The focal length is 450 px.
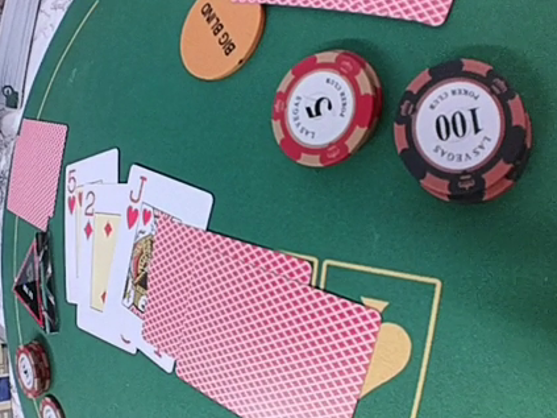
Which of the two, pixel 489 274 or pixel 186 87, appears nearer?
pixel 489 274

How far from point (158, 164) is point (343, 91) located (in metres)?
0.11

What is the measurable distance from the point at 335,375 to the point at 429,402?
36 mm

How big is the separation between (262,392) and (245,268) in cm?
5.0

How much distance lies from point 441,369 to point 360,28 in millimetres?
119

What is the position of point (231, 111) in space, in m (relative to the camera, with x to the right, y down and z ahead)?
(-0.020, -0.041, 0.188)

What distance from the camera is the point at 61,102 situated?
11.27 inches

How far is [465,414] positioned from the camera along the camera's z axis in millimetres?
123

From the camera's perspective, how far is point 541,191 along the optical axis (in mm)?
116

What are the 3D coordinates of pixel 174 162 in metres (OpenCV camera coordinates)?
(-0.048, -0.022, 0.208)

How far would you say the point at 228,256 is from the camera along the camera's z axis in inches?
7.21

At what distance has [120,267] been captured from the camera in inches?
8.98

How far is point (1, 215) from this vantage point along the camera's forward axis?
354 millimetres

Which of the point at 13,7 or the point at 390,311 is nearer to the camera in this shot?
the point at 390,311

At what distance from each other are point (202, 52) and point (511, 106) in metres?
0.14

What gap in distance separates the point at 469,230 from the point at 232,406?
0.12 meters

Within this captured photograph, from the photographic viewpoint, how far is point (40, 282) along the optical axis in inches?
10.72

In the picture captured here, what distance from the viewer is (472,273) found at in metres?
0.13

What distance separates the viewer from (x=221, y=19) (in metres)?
0.19

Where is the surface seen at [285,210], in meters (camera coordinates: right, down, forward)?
(0.002, 0.000, 0.169)

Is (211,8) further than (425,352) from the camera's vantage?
Yes

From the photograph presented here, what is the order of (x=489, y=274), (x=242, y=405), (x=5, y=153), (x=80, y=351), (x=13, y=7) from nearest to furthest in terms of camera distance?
(x=489, y=274), (x=242, y=405), (x=80, y=351), (x=13, y=7), (x=5, y=153)

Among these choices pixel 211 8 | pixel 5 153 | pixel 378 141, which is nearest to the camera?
pixel 378 141
